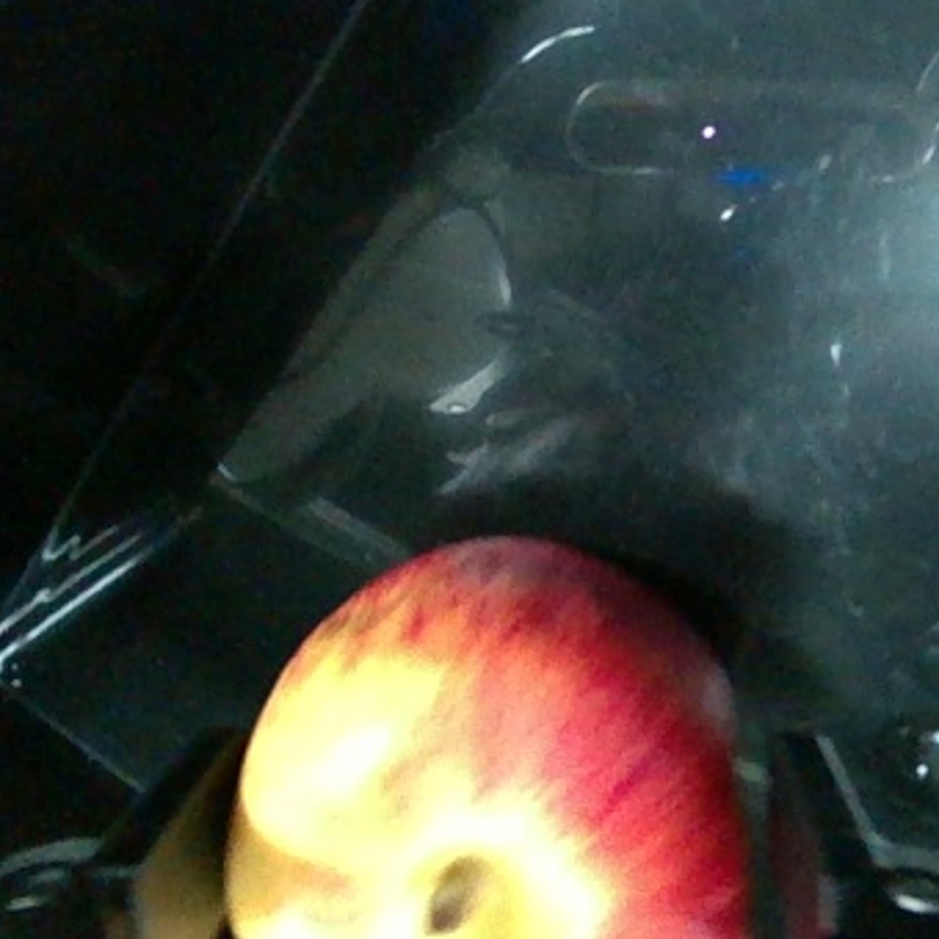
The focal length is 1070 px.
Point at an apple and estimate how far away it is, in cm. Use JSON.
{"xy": [498, 791], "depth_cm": 12.6}
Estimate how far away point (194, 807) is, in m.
0.134
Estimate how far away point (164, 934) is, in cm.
12.4
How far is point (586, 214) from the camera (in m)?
0.171
